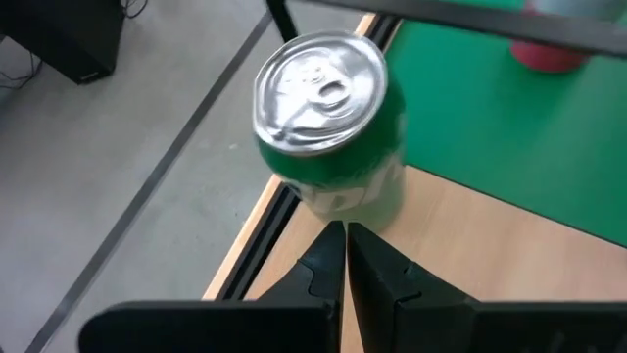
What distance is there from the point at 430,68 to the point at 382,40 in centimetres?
5.8

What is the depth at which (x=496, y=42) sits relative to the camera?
296 mm

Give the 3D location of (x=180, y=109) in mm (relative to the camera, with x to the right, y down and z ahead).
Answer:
(-667, -345, 1557)

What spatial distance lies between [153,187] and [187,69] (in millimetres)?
666

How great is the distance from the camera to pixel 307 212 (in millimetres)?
231

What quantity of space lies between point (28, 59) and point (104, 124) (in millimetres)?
957

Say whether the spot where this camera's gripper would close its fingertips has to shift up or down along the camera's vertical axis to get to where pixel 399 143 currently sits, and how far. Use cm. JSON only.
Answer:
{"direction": "up", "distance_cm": 3.3}

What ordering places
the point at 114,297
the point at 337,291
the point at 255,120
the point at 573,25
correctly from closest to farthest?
the point at 337,291 < the point at 573,25 < the point at 255,120 < the point at 114,297

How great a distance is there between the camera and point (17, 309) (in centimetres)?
137.2

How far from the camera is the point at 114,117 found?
168.3 cm

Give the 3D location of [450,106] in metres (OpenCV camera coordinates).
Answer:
(0.120, -0.065, 0.283)

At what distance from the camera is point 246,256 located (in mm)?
265

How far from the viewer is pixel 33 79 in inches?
79.99

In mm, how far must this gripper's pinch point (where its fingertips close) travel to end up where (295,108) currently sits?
47

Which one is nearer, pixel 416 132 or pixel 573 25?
pixel 573 25

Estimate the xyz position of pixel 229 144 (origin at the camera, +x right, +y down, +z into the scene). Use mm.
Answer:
(-377, -151, 1382)

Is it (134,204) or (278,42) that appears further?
(278,42)

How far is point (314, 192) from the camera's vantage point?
0.13 meters

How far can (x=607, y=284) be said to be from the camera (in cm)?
16.9

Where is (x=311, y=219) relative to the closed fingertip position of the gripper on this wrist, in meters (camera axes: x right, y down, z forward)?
(-0.014, 0.009, 0.119)

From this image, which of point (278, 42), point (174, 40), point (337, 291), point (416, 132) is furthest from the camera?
point (174, 40)

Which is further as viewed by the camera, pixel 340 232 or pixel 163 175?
pixel 163 175

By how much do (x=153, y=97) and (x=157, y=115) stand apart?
13.1 cm

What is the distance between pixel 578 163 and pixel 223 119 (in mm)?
1388

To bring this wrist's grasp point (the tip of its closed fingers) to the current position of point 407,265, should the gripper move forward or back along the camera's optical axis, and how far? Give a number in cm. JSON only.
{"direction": "back", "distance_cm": 3.7}

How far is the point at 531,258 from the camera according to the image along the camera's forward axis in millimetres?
184

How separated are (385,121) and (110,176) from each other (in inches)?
68.50
